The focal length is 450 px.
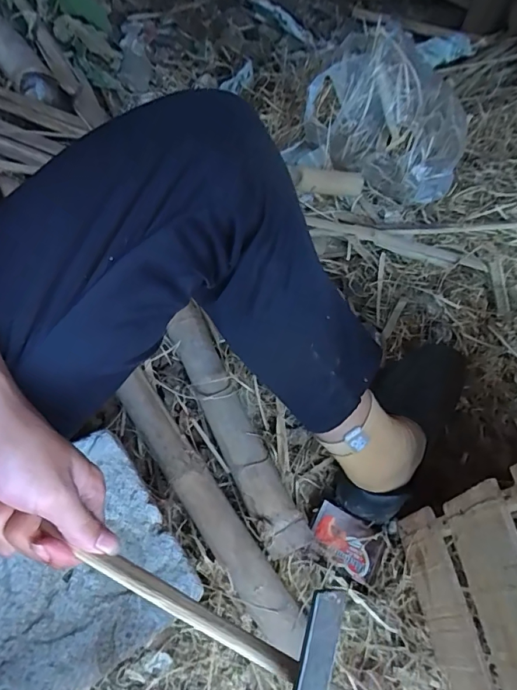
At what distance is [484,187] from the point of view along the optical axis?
879mm

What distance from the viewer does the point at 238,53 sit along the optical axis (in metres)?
1.168

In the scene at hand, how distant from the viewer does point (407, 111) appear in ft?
2.529

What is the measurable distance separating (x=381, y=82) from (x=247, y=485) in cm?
71.2

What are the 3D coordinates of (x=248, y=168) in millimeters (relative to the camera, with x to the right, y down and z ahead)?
(-8, -141, 358)

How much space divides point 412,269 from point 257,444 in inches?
17.55

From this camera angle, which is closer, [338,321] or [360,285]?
[338,321]

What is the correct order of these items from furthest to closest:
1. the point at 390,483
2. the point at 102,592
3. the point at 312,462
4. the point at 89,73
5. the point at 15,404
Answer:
the point at 89,73 > the point at 312,462 > the point at 390,483 > the point at 102,592 > the point at 15,404

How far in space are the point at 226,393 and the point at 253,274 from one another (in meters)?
0.244

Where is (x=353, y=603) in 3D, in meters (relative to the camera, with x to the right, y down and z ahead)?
(0.107, 0.291, 0.505)

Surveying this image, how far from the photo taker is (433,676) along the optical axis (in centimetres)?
48.5

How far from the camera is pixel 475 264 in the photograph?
0.796 m

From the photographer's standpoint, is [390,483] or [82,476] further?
[390,483]

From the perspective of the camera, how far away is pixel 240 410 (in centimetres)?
59.5

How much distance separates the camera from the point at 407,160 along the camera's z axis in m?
0.790

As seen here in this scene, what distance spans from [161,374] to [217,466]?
0.487ft

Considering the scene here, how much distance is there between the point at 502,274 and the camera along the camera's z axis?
79.1cm

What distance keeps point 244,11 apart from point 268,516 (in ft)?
4.476

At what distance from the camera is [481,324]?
2.532 feet

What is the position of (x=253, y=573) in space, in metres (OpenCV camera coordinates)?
(-0.005, 0.246, 0.485)

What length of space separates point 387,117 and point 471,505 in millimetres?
653

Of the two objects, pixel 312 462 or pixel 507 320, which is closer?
pixel 312 462

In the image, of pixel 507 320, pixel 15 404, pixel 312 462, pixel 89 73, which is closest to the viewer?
pixel 15 404
